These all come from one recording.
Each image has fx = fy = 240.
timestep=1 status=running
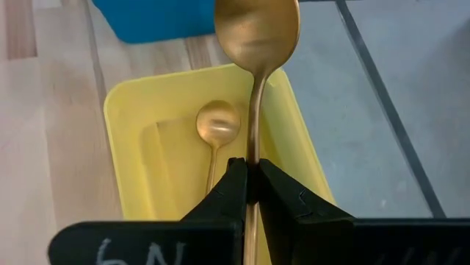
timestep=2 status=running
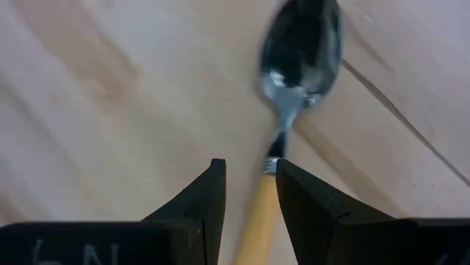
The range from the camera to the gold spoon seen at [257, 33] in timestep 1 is 0.102 meters.
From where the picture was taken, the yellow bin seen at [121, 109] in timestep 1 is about 0.164 meters away.
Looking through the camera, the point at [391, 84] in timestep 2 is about 0.126 meters away.
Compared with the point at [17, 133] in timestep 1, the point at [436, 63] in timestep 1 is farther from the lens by 1.317 meters.
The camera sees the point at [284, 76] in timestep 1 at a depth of 0.182 meters.
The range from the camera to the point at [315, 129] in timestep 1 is 1.199 meters.
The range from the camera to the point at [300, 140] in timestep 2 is 0.138 meters.
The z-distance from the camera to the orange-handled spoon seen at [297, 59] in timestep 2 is 0.125 meters.
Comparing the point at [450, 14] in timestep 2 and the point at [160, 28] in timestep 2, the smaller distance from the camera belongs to the point at [450, 14] in timestep 2.
